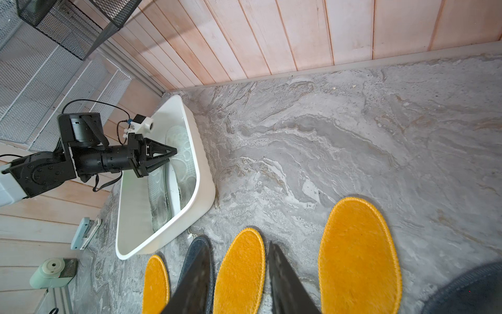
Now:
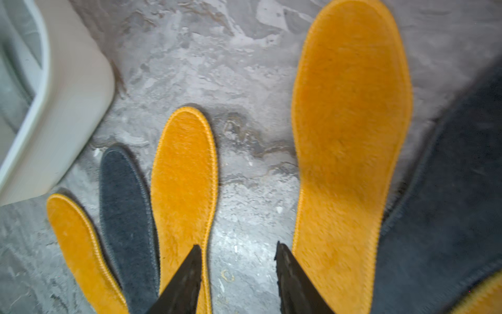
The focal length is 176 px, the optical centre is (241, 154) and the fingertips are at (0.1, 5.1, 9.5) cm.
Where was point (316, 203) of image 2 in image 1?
out of view
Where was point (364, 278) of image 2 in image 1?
out of view
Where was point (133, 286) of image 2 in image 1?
out of view
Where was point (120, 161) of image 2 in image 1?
[203, 248]
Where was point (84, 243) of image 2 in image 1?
[160, 301]
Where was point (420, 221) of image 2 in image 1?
out of view
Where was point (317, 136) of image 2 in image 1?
[334, 282]
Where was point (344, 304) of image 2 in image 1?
out of view
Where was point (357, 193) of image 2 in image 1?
out of view
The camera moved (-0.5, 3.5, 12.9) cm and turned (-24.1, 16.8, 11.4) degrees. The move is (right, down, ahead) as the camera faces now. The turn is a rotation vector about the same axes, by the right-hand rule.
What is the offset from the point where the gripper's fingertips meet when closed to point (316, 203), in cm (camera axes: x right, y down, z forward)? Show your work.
Match in image 1: out of view, so can't triangulate
Depth ≈ 14.2 cm
Right of the camera ≈ 6.2 cm
Down from the camera ≈ 3.7 cm
From the fingertips = (right, down, depth) − fingertips = (6.2, 3.7, 14.2) − (0.1, 5.1, 9.5) = (6.1, -1.4, 4.7) cm
Between the fingers? no
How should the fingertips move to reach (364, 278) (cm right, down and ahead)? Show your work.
Match in image 1: out of view, so can't triangulate
Depth ≈ 13.3 cm
Right of the camera ≈ 9.4 cm
Down from the camera ≈ 8.8 cm
From the fingertips = (right, down, depth) − fingertips = (9.4, 8.8, 13.3) − (0.1, 5.1, 9.5) = (9.3, 3.7, 3.8) cm
Between the fingers? no
